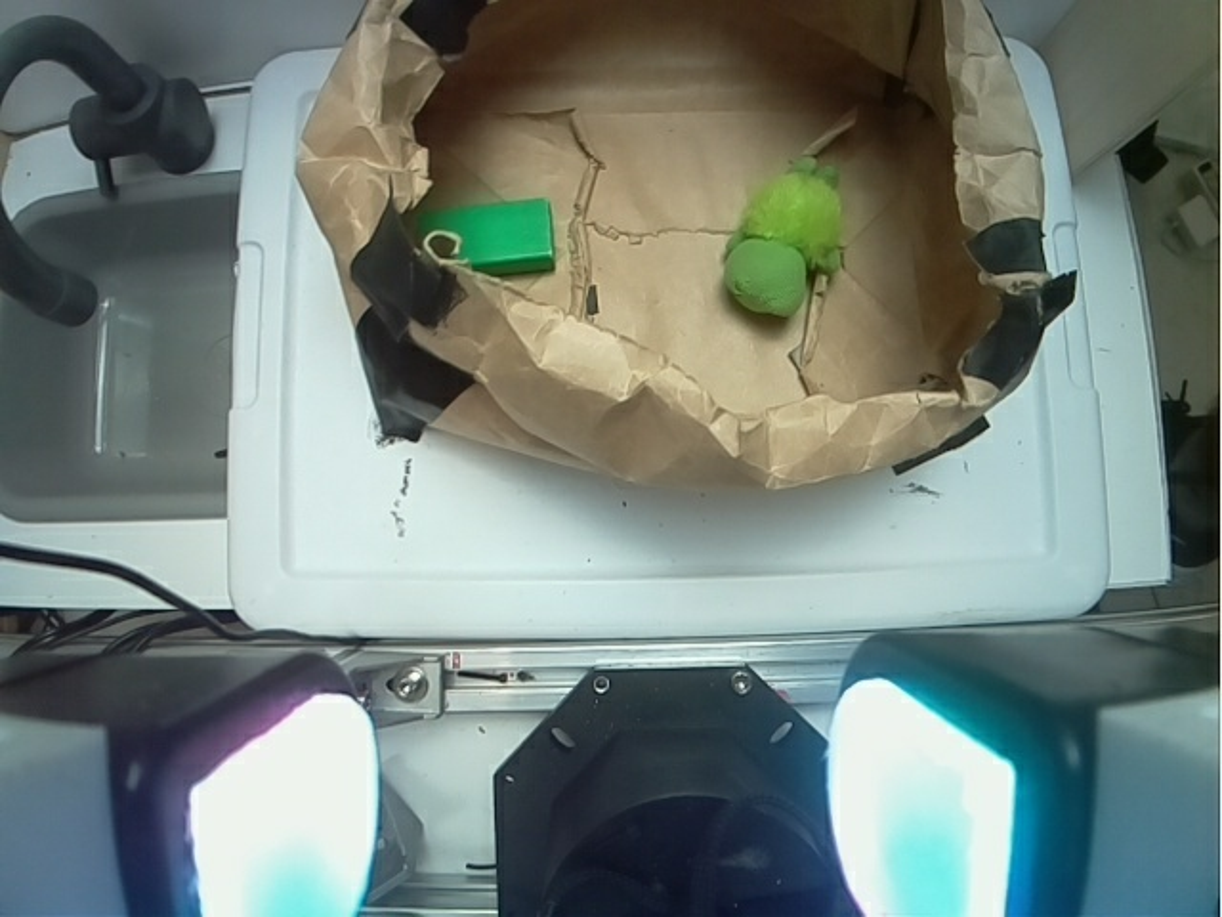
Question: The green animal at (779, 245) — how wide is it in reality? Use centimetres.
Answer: About 6.3 centimetres, judging by the image.

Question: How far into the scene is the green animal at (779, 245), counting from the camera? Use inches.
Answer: 10.5 inches from the camera.

